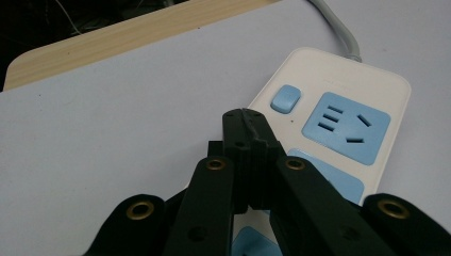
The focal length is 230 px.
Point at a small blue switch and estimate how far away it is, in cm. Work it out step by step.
Location: (287, 97)
Opposite edges: (276, 93), (294, 104)
Span in the image = sqrt((294 - 276)**2 + (104 - 93)**2) = 21 px
Real span ~ 1.2 cm
Distance from the camera = focal length * real span / span in the image = 230 * 1.2 / 21 = 13.1 cm
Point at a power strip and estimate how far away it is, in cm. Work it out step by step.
Location: (331, 101)
Opposite edges: (281, 66), (390, 150)
Span in the image = sqrt((390 - 281)**2 + (150 - 66)**2) = 138 px
Real span ~ 7.3 cm
Distance from the camera = focal length * real span / span in the image = 230 * 7.3 / 138 = 12.2 cm
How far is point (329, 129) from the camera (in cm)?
11.3
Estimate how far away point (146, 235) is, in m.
0.05
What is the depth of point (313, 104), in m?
0.12
